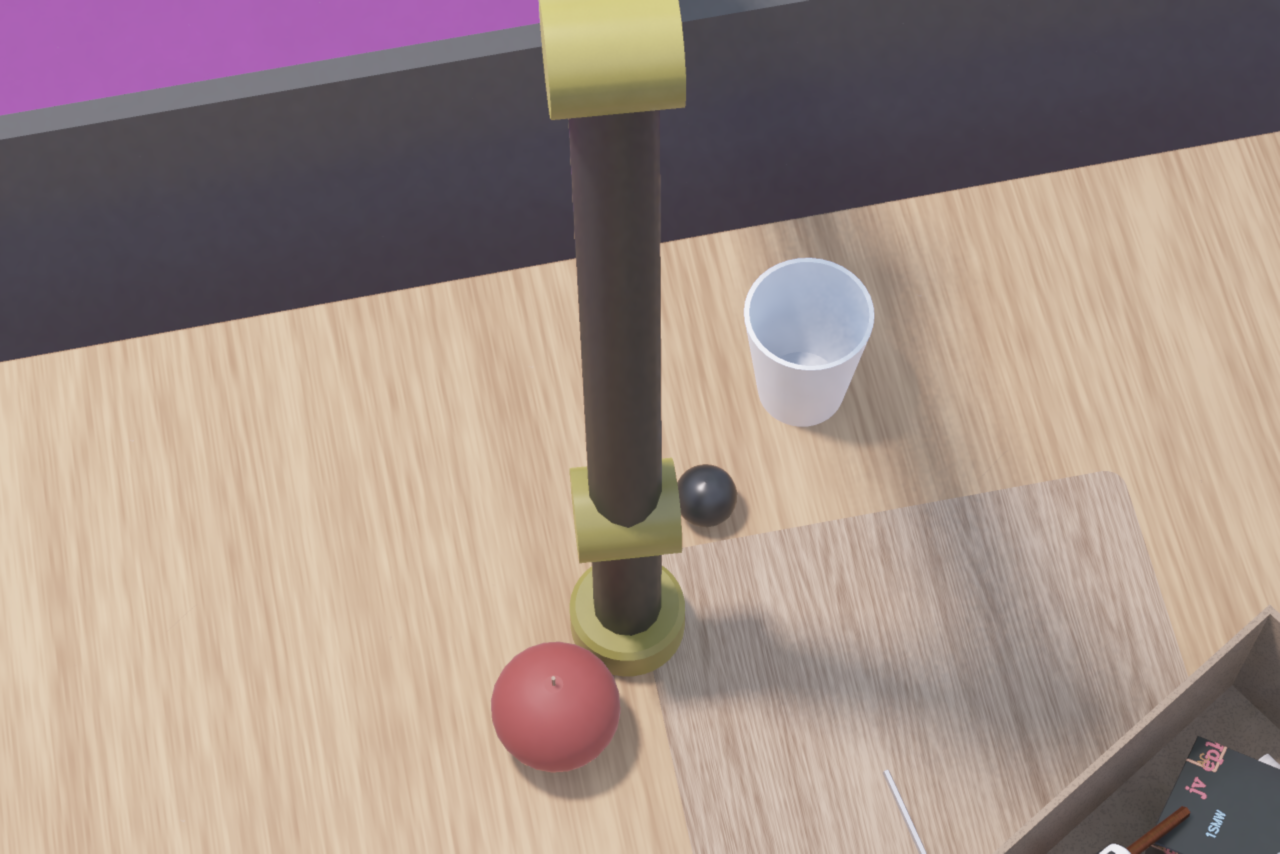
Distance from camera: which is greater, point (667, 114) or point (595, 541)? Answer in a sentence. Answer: Point (667, 114) lies farther out.
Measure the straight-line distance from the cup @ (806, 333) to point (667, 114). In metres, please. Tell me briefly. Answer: 0.22 meters or so.
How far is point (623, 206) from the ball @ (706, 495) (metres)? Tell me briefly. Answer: Looks like 0.48 meters.
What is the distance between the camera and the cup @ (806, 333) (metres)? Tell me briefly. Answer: Looks like 1.80 meters.
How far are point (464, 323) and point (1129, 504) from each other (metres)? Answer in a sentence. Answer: They're about 0.48 meters apart.
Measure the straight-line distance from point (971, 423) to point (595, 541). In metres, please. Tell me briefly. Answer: Approximately 0.37 meters.
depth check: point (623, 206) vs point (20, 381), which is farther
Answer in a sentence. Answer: My answer is point (20, 381).
